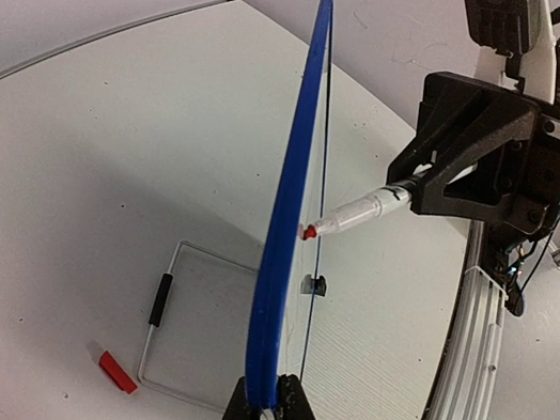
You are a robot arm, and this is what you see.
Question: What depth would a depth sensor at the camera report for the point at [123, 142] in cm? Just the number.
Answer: 41.6

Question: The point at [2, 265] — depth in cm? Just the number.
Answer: 27.7

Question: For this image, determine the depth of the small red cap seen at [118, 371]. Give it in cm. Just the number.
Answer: 27.6

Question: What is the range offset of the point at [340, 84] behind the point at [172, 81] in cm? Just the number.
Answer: 20.4

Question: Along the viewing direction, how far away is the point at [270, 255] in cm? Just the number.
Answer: 7.0

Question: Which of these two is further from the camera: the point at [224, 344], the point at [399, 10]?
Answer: point at [399, 10]

